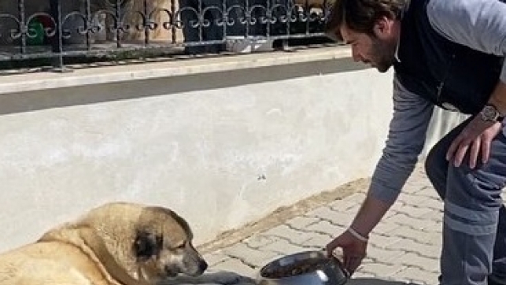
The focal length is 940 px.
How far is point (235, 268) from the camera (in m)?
5.445
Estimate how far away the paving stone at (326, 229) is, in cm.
614.8
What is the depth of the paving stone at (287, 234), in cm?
603.9
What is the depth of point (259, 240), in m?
5.910
